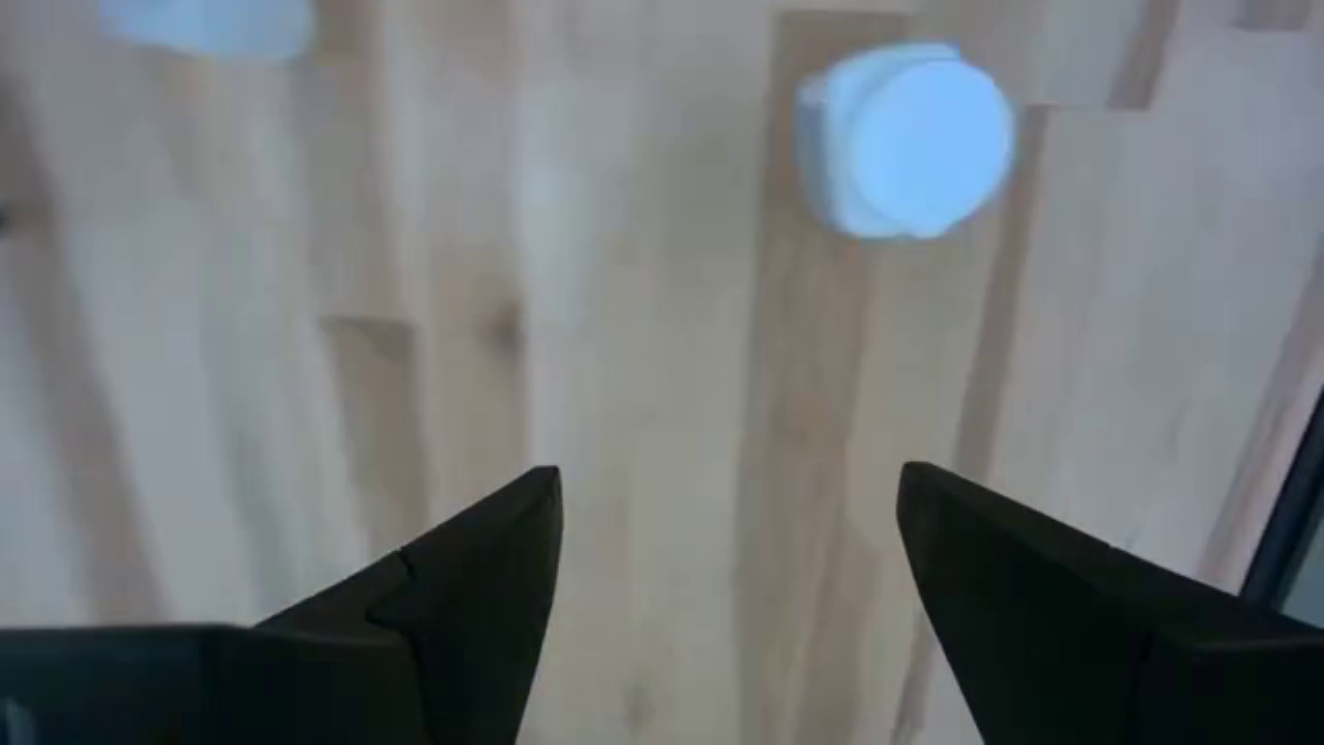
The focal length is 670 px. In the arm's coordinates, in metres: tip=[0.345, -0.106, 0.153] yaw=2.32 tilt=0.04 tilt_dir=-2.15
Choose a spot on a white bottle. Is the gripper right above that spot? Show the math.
White bottle: pixel (903, 112)
Where the gripper would land: (700, 303)
Gap right in the picture ≈ 0.044 m
Gap up in the picture ≈ 0.064 m
Picture right, in the arm's axes = (cos(yaw), sin(yaw)) = (cos(2.32), sin(2.32)) = (-0.681, 0.732)
Picture up, in the arm's axes = (-sin(yaw), cos(yaw)) = (-0.732, -0.681)
Move = gap right × picture right + gap up × picture up = 0.044 × (-0.681, 0.732) + 0.064 × (-0.732, -0.681) = (-0.077, -0.011) m
New position = tip + move = (0.345, -0.106) + (-0.077, -0.011) = (0.268, -0.117) m
Length of the move = √((-0.077)² + (-0.011)²) = 0.078 m
Lined up (within 0.02 m)? 0.078 ≥ 0.02, so no
